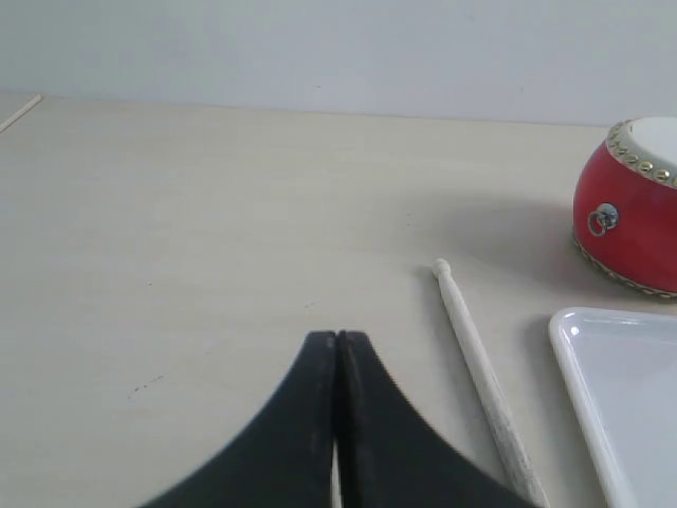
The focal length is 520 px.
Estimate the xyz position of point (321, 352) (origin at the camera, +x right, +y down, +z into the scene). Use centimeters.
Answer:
(-0.3, 2.4, 10.2)

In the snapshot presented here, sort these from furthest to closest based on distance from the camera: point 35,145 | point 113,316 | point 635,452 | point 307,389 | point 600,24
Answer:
1. point 600,24
2. point 35,145
3. point 113,316
4. point 635,452
5. point 307,389

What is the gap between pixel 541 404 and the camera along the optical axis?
325mm

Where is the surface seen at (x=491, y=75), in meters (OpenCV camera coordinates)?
(0.199, -0.199, 0.674)

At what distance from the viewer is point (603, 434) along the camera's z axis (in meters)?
0.307

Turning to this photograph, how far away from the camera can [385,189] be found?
53.7 cm

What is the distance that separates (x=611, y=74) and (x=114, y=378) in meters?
0.666

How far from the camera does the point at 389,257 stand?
441mm

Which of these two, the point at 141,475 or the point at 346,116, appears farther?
the point at 346,116

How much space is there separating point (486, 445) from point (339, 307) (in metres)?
0.137

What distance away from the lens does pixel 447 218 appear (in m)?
0.498

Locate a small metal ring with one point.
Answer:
(603, 219)

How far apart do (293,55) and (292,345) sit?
0.430 meters

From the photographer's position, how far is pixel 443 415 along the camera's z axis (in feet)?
1.032

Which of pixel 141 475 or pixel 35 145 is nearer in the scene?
pixel 141 475

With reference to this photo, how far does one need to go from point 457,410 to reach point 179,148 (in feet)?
1.370

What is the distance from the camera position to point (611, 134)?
16.94 inches

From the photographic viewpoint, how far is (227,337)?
35.9cm
